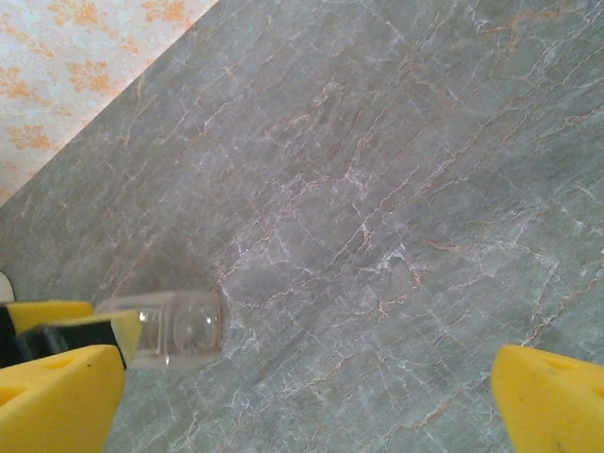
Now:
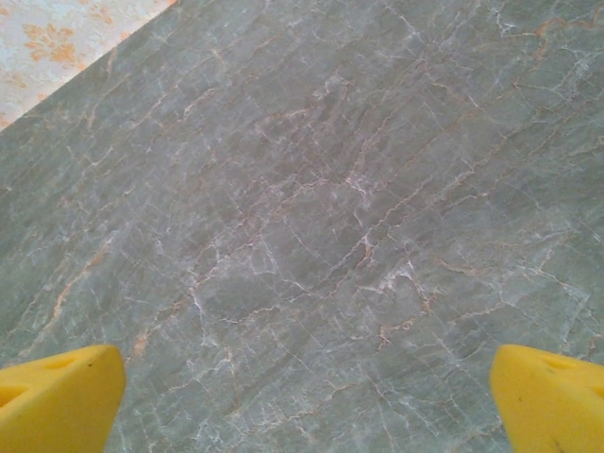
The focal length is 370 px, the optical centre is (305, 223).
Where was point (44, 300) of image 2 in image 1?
[100, 298]
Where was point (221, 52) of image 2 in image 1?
[232, 69]
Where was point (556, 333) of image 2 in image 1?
[530, 298]
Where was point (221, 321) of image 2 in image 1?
[245, 306]
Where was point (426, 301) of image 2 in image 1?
[417, 277]
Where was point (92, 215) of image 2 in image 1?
[133, 223]
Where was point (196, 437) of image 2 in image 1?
[231, 405]
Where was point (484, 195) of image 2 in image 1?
[465, 180]
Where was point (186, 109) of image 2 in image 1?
[206, 122]
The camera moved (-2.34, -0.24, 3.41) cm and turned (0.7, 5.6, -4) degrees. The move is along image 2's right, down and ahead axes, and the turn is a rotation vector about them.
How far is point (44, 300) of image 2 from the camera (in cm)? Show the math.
In image 1: (100, 298)
Lens distortion: small
Without the rotation = (100, 298) rotated by (-0.7, -5.6, 4) degrees = (44, 291)
Parallax in y = 291 − 300 = -9 px, too small to triangulate
Depth ≈ 34.9 cm
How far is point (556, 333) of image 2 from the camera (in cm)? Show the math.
In image 1: (530, 298)
Lens distortion: small
Without the rotation = (530, 298) rotated by (-0.7, -5.6, 4) degrees = (478, 312)
Parallax in x = 478 − 556 = -78 px
Pixels from centre = 478 − 305 = 173 px
Depth = (focal length × move right − pixels from centre × move ahead) ÷ parallax = (370 × (-2.34) − 173 × 3.41) ÷ (-78) = (-865.8 − 589.93) ÷ (-78) = -1455.73 ÷ (-78) = 18.7 cm
